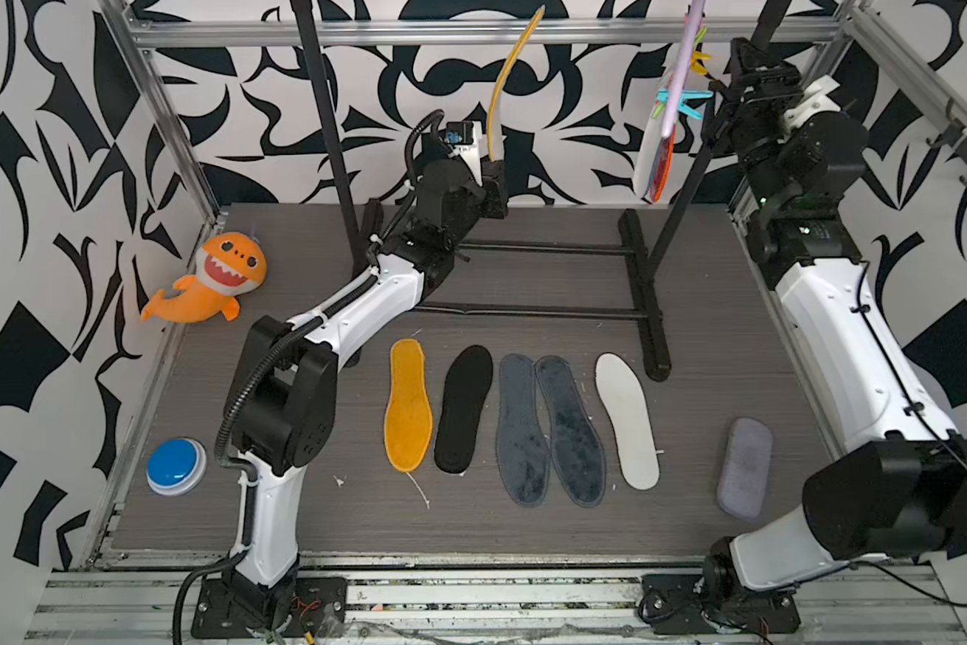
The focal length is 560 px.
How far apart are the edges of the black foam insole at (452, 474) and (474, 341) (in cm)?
23.5
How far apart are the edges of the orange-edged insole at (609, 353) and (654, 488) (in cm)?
22.8
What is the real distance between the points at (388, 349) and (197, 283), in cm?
37.3
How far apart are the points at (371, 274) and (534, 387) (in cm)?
46.0
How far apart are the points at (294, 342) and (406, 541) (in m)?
0.433
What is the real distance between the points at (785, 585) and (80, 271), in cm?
101.4
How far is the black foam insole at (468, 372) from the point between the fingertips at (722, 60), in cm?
60.6
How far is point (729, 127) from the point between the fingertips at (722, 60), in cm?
10.4
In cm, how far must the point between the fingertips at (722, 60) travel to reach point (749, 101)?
11.4
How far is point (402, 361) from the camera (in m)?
0.986
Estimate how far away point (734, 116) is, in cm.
62.2
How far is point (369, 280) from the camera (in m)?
0.615
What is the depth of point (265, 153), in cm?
116.6
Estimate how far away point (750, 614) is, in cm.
69.9
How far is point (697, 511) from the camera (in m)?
0.840
